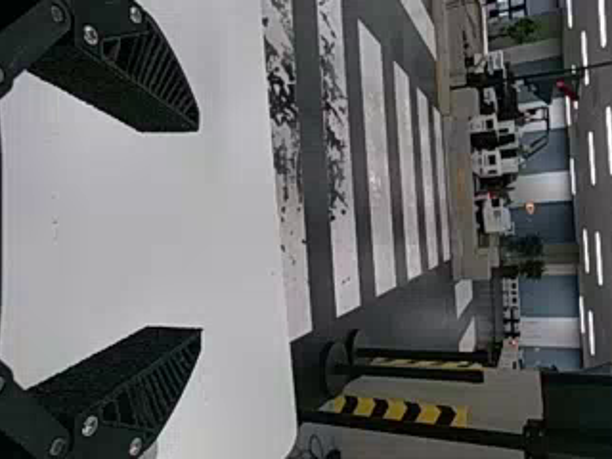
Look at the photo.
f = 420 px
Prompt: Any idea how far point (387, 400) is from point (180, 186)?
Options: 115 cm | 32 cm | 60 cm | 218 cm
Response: 218 cm

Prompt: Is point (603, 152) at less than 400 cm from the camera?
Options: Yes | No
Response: No

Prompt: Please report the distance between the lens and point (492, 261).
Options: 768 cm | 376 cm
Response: 768 cm

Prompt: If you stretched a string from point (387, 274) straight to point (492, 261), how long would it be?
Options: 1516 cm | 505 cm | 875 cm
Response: 505 cm

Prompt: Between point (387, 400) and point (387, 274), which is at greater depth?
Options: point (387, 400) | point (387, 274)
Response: point (387, 274)

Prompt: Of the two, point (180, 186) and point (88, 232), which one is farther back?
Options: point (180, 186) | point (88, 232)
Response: point (180, 186)

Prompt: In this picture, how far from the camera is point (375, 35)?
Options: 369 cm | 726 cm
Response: 369 cm

